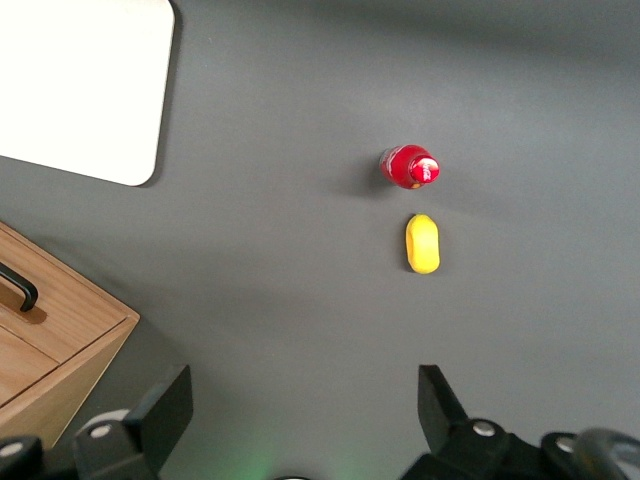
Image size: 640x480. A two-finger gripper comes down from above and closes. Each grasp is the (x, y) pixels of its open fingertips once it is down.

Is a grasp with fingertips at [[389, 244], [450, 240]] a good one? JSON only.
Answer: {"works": true}

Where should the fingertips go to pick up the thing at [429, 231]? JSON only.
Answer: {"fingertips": [[398, 244], [441, 239]]}

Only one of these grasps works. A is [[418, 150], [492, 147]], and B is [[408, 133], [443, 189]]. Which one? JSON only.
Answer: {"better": "B", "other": "finger_hits_object"}

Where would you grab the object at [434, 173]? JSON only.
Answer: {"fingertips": [[402, 143], [428, 191]]}

